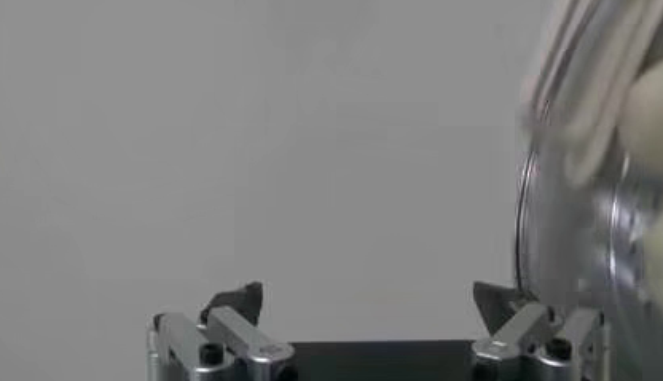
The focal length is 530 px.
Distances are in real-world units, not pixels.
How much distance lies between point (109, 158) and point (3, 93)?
0.138 meters

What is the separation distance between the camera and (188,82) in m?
0.578

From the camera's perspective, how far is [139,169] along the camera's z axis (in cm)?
59.5

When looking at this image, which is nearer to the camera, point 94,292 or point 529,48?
point 529,48

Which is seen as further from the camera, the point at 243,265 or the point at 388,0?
the point at 243,265

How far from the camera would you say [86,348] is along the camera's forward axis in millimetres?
620

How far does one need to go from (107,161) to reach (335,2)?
31.1cm

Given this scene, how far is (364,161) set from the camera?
1.922ft

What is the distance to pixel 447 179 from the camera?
1.908ft

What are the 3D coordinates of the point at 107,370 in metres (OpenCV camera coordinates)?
(-0.261, 0.209, 0.621)

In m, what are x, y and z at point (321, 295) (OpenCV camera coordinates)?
(-0.012, 0.121, 0.613)

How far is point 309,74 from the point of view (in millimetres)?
571

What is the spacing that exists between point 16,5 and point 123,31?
0.392ft

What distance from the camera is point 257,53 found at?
0.569m

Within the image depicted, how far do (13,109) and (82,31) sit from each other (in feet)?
0.391

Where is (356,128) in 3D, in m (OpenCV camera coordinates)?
(0.028, -0.069, 0.580)

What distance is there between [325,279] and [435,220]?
143 mm

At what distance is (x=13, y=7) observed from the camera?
567mm

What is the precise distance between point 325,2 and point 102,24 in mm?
246

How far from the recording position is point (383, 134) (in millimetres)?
579
